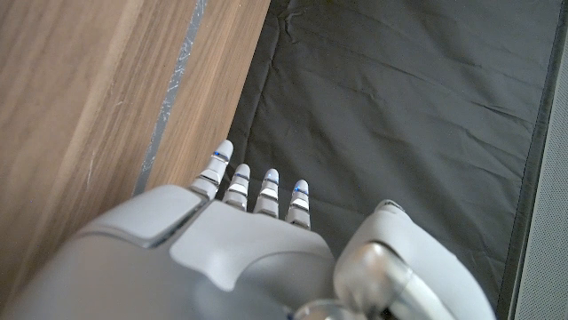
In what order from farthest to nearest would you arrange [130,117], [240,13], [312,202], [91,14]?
[312,202] → [240,13] → [130,117] → [91,14]

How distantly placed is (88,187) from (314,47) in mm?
531

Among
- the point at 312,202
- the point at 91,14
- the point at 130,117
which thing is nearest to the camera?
the point at 91,14

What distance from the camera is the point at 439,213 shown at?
0.512 m

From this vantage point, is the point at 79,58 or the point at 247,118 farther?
the point at 247,118

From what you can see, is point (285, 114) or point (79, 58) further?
point (285, 114)

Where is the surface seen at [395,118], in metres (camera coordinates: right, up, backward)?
(0.286, 0.118, -0.521)

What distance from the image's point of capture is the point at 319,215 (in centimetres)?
49.3

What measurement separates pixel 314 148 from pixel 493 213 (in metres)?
0.503

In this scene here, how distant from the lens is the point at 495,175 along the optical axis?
527 millimetres

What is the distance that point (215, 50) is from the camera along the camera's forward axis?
0.306 metres

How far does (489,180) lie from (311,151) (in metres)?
0.481

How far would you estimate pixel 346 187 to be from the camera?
0.503m

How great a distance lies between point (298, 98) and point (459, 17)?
0.497 m

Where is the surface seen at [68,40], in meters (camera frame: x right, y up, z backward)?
(-0.137, 0.073, -0.123)

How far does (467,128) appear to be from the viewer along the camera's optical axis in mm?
529

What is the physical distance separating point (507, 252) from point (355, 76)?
58.2cm

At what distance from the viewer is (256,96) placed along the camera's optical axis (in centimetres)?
50.2

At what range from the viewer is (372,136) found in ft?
1.691

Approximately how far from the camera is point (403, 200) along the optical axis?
0.509m

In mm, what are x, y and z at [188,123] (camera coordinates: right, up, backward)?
(-146, 60, -291)

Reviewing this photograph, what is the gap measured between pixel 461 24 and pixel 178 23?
717 millimetres

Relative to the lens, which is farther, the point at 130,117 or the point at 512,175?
the point at 512,175
